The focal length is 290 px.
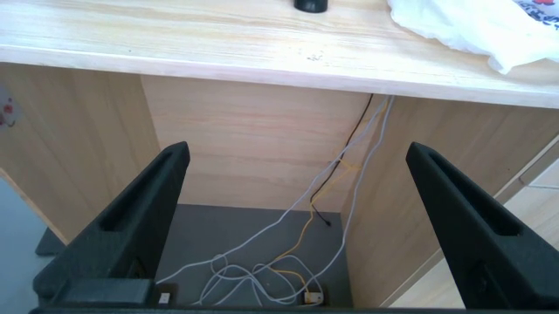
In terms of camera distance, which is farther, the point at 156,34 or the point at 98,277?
the point at 156,34

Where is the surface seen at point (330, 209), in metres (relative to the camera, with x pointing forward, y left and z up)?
(1.304, -0.225, -0.218)

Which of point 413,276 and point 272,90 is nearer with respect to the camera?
point 413,276

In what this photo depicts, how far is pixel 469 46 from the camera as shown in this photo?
31.7 centimetres

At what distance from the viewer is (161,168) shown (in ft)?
0.371

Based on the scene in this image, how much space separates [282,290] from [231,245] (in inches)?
10.62

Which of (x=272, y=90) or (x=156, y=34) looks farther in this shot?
(x=272, y=90)

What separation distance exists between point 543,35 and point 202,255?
44.92 inches

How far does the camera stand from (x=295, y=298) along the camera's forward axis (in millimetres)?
1083

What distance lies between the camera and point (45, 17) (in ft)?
1.047

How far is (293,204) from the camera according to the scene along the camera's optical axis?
1282 millimetres

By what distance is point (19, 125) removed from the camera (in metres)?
0.469

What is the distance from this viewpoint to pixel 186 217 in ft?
4.117

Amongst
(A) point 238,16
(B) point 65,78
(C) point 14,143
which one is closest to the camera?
(A) point 238,16

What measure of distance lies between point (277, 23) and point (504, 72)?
265 mm

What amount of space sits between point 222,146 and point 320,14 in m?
0.697

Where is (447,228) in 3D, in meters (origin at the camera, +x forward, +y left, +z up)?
(0.105, -0.060, -0.024)

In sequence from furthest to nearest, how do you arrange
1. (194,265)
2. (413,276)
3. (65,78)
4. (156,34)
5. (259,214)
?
(259,214) > (194,265) > (413,276) > (65,78) > (156,34)

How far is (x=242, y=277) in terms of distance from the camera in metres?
1.112

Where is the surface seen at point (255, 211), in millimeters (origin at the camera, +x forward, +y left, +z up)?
(1299, 107, -225)

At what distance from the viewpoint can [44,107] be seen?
52.0 cm

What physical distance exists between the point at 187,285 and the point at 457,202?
1153mm

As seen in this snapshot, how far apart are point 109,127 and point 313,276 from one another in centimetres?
86.6
